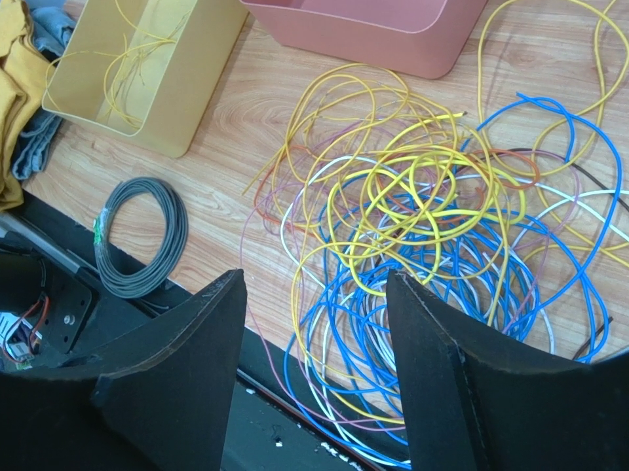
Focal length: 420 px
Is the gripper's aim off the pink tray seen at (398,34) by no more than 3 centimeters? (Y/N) N
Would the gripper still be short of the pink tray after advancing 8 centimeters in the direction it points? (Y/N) Y
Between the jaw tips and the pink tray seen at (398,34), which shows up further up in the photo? the pink tray seen at (398,34)
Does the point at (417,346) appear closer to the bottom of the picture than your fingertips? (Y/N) Y
